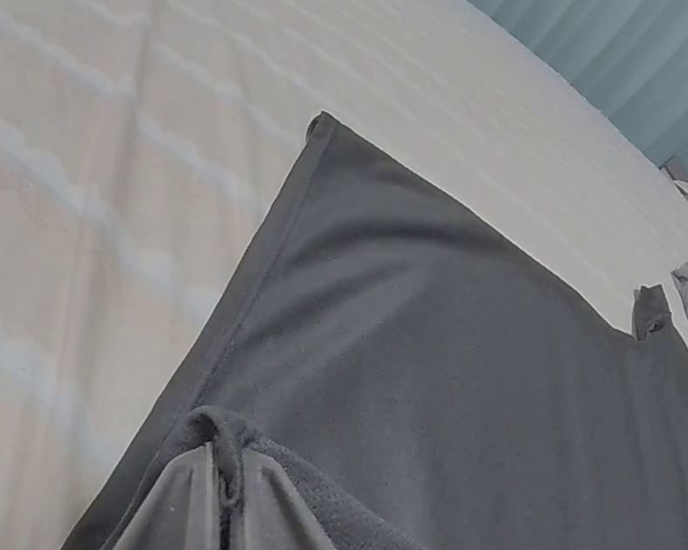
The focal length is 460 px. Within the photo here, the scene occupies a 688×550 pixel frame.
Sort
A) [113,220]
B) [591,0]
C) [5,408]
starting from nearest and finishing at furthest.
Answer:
[5,408], [113,220], [591,0]

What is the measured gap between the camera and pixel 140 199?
207 mm

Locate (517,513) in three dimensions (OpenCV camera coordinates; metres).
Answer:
(0.096, 0.124, 0.230)

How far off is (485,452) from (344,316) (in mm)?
105

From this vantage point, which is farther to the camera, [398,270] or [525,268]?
[525,268]

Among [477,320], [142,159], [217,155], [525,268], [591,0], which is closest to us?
[142,159]

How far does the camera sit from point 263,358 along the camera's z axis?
19.8 centimetres

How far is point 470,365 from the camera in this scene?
27.0 centimetres

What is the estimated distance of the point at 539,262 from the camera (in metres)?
0.424

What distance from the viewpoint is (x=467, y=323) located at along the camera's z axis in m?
0.291

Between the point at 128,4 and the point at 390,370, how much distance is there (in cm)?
32.4

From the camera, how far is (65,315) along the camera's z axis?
157 millimetres

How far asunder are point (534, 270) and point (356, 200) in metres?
0.182

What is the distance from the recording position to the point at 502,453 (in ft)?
0.808

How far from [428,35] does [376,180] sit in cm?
47.2

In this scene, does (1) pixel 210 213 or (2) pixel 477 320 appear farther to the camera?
(2) pixel 477 320

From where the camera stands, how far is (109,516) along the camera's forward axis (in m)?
0.132

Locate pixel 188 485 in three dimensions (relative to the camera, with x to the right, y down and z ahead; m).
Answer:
(-0.026, 0.038, 0.074)

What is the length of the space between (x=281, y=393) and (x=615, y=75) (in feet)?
5.811

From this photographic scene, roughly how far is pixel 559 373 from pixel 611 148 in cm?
92.3

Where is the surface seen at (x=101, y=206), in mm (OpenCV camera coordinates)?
(-111, -31, 188)

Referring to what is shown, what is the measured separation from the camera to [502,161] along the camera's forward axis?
1.683 ft

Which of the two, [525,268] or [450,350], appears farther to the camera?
[525,268]
